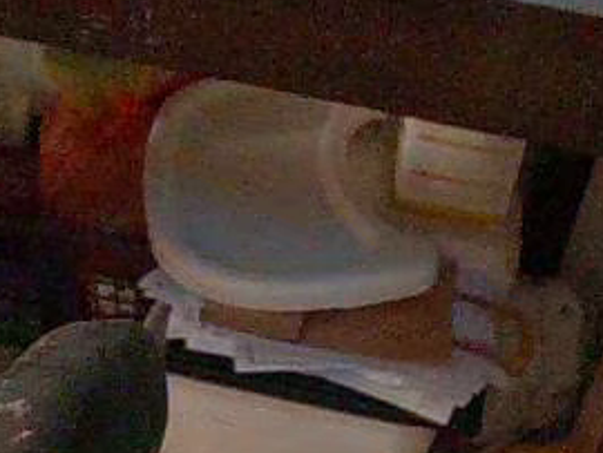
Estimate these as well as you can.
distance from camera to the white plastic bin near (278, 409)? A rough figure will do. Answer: 86 cm
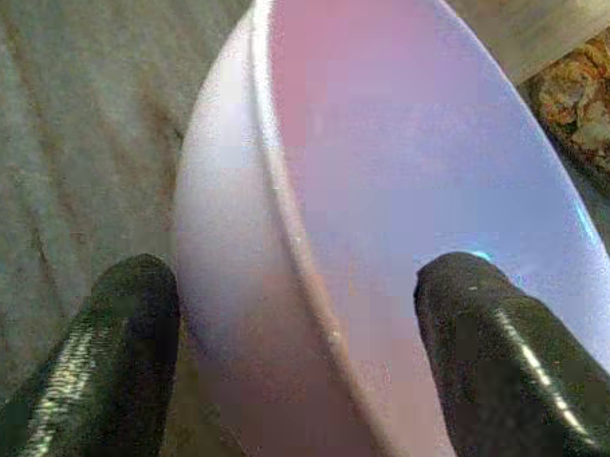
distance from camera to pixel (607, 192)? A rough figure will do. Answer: 39 cm
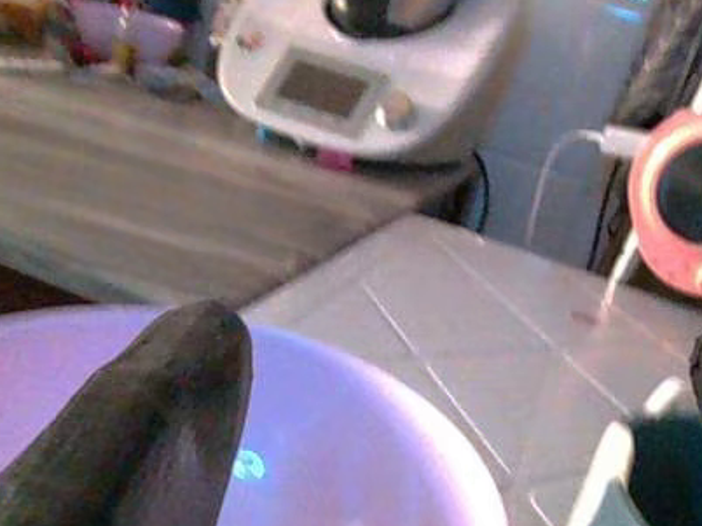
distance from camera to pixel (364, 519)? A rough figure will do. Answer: 21 cm
